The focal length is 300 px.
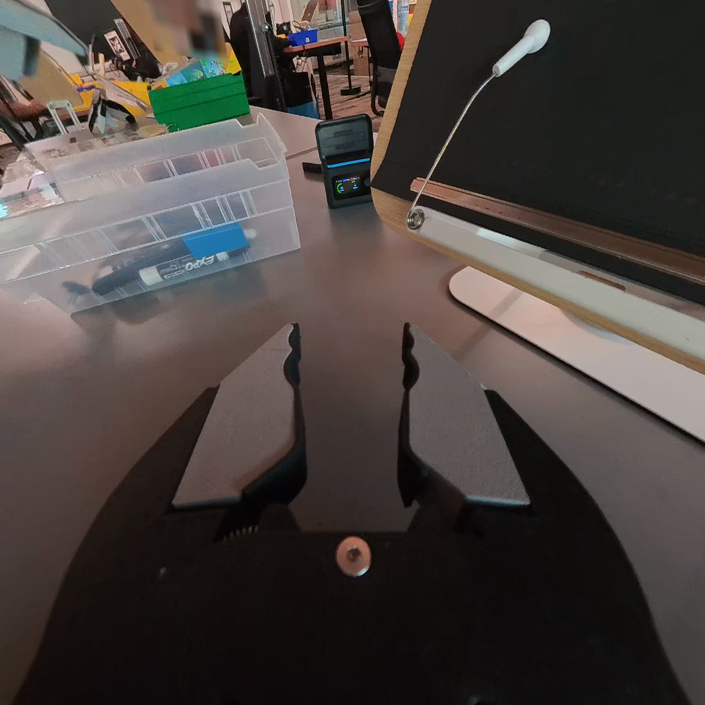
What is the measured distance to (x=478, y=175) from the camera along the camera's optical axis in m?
0.162

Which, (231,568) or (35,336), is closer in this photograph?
(231,568)

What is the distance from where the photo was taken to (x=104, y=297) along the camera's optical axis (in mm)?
323

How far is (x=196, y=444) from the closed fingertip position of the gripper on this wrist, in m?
0.096

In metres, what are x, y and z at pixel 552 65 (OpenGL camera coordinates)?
(0.090, 0.130, -0.134)

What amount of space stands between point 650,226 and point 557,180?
0.043 m

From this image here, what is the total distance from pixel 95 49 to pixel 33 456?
6.544 metres

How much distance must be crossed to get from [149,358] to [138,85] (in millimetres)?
2181

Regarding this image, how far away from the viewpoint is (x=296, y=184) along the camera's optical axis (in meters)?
0.501

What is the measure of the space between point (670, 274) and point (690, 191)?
3.0 cm

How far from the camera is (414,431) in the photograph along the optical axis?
0.078m

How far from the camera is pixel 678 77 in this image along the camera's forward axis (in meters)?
0.108

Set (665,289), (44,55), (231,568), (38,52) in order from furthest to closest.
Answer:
(44,55) → (38,52) → (665,289) → (231,568)

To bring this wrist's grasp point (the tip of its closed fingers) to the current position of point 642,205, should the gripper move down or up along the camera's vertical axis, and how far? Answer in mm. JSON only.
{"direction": "up", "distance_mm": 44}

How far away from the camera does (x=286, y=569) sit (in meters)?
0.048

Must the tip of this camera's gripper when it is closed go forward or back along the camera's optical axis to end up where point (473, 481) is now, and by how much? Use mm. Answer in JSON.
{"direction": "back", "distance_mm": 87}

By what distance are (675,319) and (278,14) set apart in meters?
7.588

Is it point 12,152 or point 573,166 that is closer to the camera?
point 573,166

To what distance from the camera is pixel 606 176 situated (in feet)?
0.409

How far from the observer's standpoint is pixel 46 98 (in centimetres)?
119.6

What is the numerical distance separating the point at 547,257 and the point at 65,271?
401 mm

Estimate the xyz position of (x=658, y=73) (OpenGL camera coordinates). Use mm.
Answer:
(115, 105, -111)

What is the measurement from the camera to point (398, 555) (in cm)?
5.0

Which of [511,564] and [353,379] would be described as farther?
[353,379]

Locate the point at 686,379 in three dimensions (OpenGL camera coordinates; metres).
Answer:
(0.207, -0.017, -0.183)

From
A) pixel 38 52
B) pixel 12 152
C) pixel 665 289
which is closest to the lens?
pixel 665 289

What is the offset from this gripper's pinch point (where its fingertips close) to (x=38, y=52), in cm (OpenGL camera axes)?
(-30.0, 27.2, -13.0)
